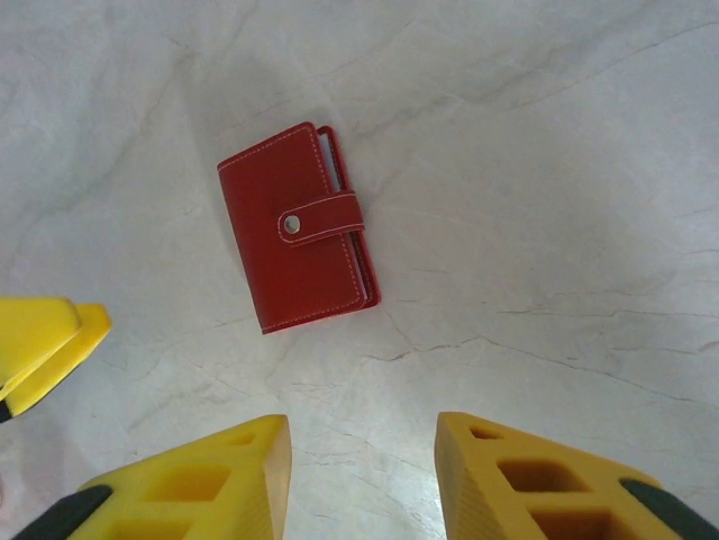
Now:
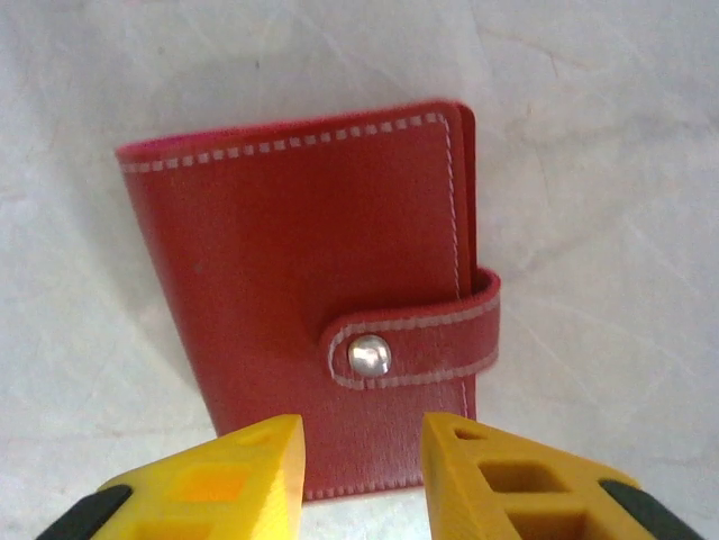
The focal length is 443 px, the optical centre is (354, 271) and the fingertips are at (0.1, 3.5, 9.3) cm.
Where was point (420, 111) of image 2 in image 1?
[300, 126]
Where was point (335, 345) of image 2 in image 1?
[279, 222]
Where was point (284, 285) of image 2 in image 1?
[263, 204]
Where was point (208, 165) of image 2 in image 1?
[239, 163]
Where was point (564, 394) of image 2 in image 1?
[425, 265]
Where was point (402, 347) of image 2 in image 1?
[304, 217]
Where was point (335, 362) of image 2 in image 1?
[280, 230]
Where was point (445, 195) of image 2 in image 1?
[313, 154]
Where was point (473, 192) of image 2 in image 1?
[335, 157]
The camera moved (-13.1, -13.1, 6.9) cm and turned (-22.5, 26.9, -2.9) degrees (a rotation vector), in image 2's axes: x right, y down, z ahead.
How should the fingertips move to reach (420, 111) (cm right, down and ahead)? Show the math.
Match in image 1: (300, 126)
Lens distortion: small
Corrected for the turn = (300, 126) rotated by (22.5, -26.9, 2.9) degrees = (15, -193)
Parallax in x = 15 − 420 = -405 px
Pixels from centre = 15 − 354 = -339 px
Depth = (focal length × move right − pixels from centre × move ahead) / parallax = (443 × (-13.1) − (-339) × 6.9) / (-405) = (-5803.3 − (-2339.1)) / (-405) = -3464.2 / (-405) = 8.6 cm
Right of the camera = (x − centre x) × depth / focal length = (420 − 354) × 8.6 / 443 = 1.3 cm
Down from the camera = (y − centre y) × depth / focal length = (111 − 271) × 8.6 / 443 = -3.1 cm
Offset = (right, down, depth) − fingertips = (1.3, -3.1, 8.6) − (0.1, 3.5, 9.3) = (1.2, -6.6, -0.7) cm
Would the fingertips close on that exact spot? no
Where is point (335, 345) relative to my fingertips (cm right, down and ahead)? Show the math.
Match in image 1: (279, 222)
Lens distortion: small
Corrected for the turn = (279, 222) rotated by (22.5, -26.9, 2.9) degrees = (-3, -28)
Parallax in y = -28 − 345 = -373 px
Pixels from centre = -28 − 271 = -299 px
Depth = (focal length × move down − pixels from centre × move ahead) / parallax = (443 × (-13.1) − (-299) × 6.9) / (-373) = (-5803.3 − (-2063.1)) / (-373) = -3740.2 / (-373) = 10.0 cm
Right of the camera = (x − centre x) × depth / focal length = (335 − 354) × 10.0 / 443 = -0.4 cm
Down from the camera = (y − centre y) × depth / focal length = (345 − 271) × 10.0 / 443 = 1.7 cm
Offset = (right, down, depth) − fingertips = (-0.4, 1.7, 10.0) − (0.1, 3.5, 9.3) = (-0.5, -1.8, 0.7) cm
Would the fingertips close on that exact spot? maybe
